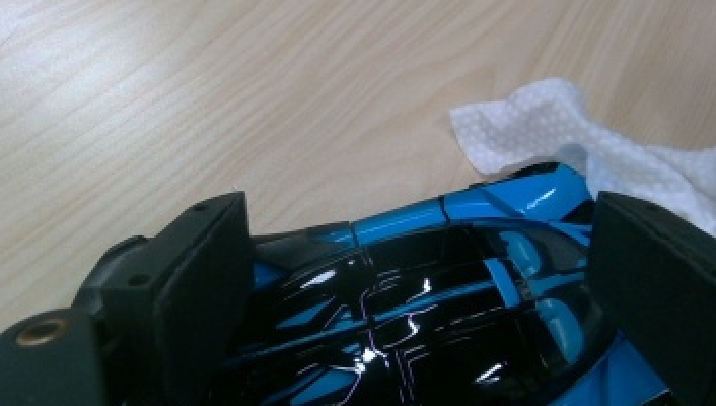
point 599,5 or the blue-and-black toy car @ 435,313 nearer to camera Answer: The blue-and-black toy car @ 435,313.
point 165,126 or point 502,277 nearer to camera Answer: Point 502,277.
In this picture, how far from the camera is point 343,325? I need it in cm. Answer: 8.9 centimetres.
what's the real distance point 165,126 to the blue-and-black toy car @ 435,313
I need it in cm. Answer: 12.4 centimetres.
